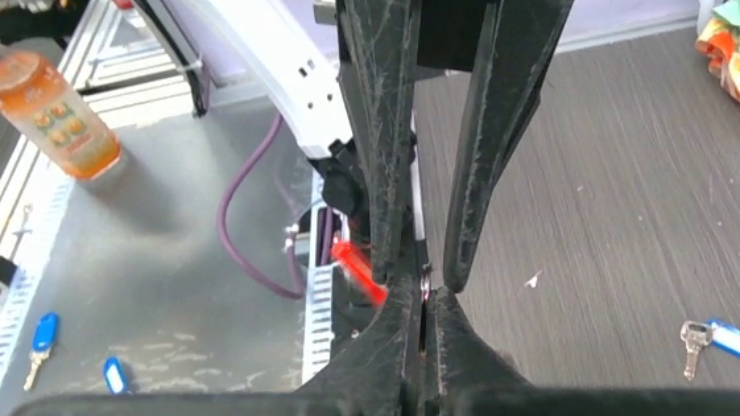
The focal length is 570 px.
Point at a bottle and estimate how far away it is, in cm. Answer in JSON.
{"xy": [48, 97], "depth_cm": 65.0}
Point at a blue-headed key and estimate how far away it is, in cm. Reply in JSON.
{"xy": [715, 338], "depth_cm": 48.3}
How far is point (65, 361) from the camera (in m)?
0.59
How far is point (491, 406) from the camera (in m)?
0.04
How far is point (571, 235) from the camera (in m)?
0.57
